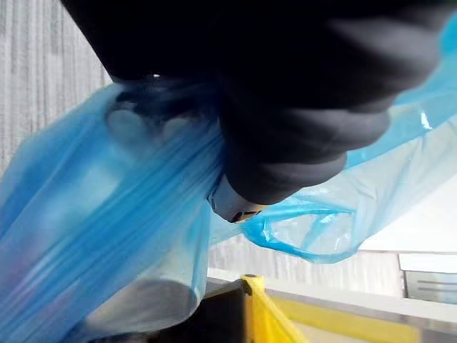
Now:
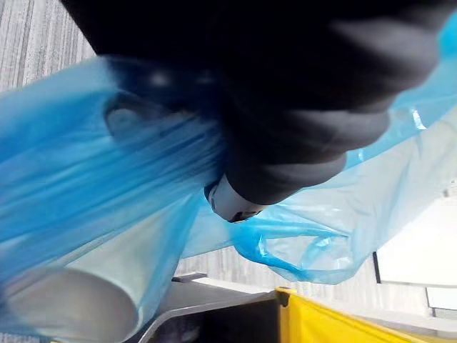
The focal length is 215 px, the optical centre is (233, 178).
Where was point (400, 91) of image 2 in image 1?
on the gripper
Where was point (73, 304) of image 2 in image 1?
out of view
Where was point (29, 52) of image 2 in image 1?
out of view
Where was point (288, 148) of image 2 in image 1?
on the gripper
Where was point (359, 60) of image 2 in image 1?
on the gripper
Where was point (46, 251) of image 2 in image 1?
out of view
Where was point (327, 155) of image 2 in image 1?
on the gripper
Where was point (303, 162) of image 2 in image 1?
on the gripper
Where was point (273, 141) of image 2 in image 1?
on the gripper
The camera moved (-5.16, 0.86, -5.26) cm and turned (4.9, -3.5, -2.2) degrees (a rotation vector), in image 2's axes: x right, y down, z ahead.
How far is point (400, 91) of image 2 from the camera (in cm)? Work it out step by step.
Match in image 1: it moves with the camera, so can't triangulate
Depth by eye ≈ 5.2 cm
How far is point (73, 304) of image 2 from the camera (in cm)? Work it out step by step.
Match in image 1: out of view, so can't triangulate
Depth by eye ≈ 12.3 cm
